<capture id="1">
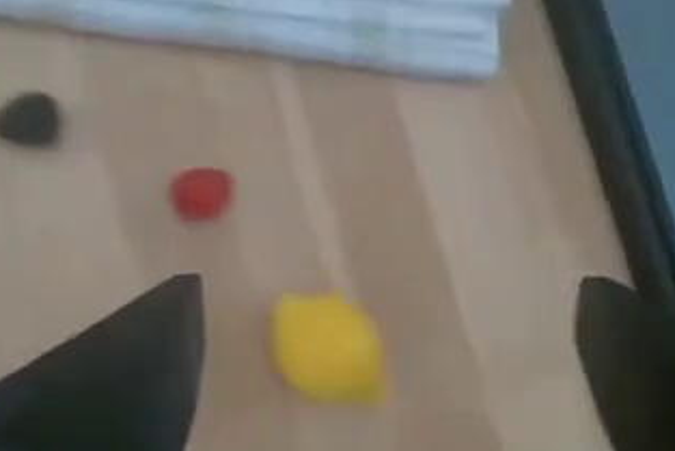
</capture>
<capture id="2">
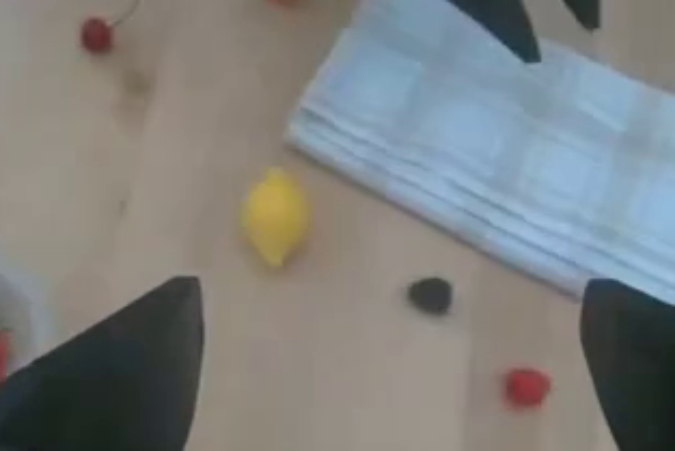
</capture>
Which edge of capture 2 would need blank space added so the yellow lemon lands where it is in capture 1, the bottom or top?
Top.
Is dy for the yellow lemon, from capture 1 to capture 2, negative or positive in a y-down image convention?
Negative.
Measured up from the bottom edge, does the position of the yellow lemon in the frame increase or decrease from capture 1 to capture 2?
Increase.
